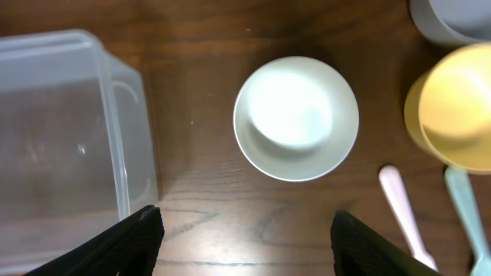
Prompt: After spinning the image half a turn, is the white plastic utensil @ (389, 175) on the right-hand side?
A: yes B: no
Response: B

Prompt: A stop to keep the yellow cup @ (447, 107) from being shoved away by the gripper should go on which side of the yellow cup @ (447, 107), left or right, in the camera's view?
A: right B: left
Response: A

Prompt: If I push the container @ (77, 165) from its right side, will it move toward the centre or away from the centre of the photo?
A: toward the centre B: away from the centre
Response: B

